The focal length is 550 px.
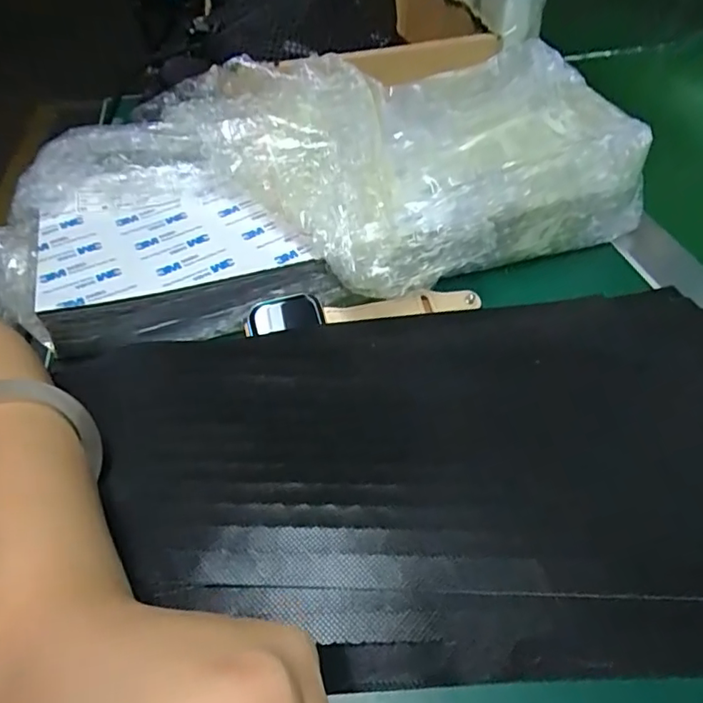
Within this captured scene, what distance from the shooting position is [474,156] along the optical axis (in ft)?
1.092

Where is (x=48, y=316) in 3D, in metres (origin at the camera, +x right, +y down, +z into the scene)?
(-0.147, -0.017, 0.266)

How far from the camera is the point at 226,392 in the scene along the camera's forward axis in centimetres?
30.9

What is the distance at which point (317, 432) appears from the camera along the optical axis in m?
0.331

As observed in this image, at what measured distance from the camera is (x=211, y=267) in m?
0.290

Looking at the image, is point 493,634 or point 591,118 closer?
point 493,634

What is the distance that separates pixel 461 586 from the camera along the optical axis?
20.4 centimetres

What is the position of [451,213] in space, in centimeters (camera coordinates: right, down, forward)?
(5.4, -7.5, 30.0)

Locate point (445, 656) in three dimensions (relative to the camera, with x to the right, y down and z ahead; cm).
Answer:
(3.3, 10.6, 19.4)

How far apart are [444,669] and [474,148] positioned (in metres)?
0.275

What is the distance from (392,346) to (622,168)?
160mm

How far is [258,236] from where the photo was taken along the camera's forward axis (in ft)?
1.001

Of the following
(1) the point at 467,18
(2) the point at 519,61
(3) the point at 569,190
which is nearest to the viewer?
(3) the point at 569,190

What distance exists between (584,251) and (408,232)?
0.127m

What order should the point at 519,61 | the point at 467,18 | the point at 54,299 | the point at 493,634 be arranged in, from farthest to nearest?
the point at 467,18
the point at 519,61
the point at 54,299
the point at 493,634

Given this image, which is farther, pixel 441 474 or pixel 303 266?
pixel 441 474

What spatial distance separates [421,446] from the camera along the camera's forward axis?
338 millimetres

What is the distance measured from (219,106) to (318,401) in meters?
0.185

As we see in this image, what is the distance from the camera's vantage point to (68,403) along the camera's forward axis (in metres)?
0.217

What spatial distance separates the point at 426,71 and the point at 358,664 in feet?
1.168

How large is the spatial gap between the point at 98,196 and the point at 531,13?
0.376 metres

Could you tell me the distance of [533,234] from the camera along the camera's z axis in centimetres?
32.1
